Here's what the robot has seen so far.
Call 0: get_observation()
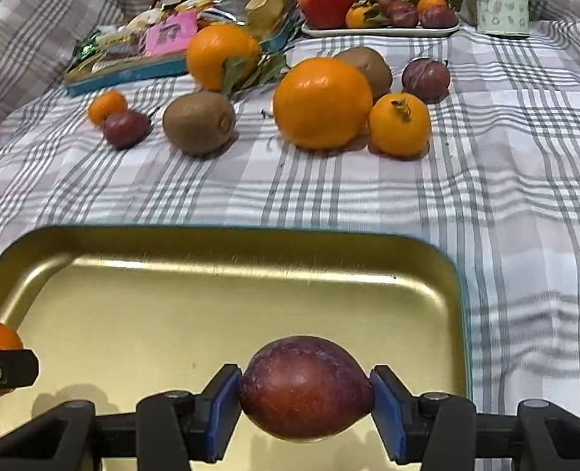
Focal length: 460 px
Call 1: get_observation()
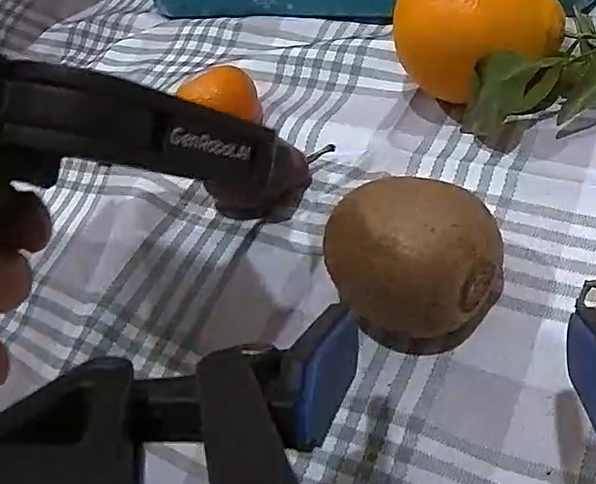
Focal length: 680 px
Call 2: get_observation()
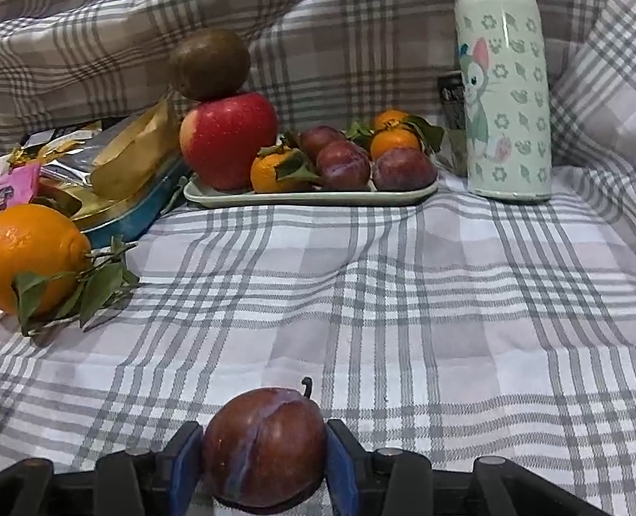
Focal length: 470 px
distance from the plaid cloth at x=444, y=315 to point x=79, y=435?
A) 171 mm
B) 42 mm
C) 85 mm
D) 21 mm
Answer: A
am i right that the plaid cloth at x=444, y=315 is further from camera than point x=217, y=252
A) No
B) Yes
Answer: A
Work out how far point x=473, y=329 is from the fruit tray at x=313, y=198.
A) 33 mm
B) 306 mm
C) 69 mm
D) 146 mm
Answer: D
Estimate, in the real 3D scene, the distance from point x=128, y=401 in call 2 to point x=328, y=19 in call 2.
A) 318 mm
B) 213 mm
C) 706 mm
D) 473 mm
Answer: A
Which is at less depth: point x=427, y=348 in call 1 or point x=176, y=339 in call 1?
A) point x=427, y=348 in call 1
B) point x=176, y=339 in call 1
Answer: A
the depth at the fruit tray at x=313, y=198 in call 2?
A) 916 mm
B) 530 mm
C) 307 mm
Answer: C
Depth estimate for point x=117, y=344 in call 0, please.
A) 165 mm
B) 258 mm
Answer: B
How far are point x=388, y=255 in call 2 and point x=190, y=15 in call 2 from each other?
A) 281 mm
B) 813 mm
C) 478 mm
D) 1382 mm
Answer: A
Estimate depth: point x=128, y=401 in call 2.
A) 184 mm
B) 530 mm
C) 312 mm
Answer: A
